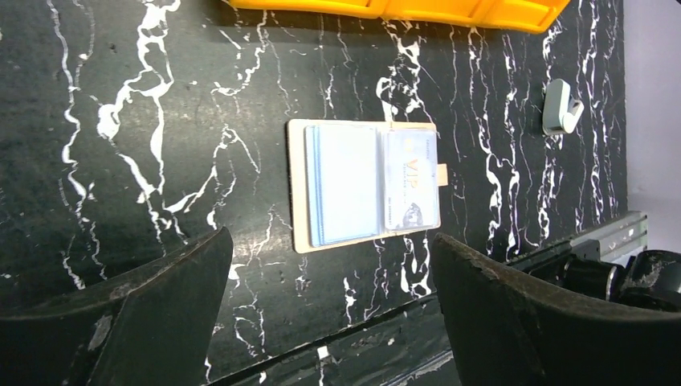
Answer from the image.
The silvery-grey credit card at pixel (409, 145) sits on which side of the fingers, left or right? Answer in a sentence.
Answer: That's right.
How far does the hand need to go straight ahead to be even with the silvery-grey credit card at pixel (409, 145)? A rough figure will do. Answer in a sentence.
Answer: The silvery-grey credit card at pixel (409, 145) is 16 cm ahead.
